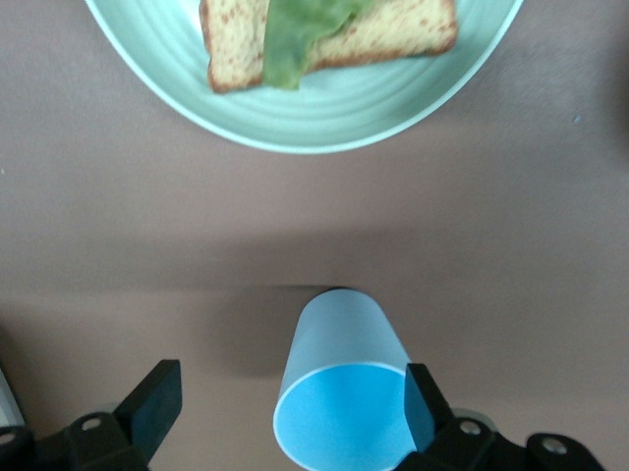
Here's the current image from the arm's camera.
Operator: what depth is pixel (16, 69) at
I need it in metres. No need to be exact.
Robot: The camera is 0.19 m from pixel (16, 69).
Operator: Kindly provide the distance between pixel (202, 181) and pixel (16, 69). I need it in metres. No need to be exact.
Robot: Somewhere around 0.11 m.
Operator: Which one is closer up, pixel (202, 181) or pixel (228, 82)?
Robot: That's pixel (228, 82).
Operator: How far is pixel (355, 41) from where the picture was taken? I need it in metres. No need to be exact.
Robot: Looks like 0.17 m.
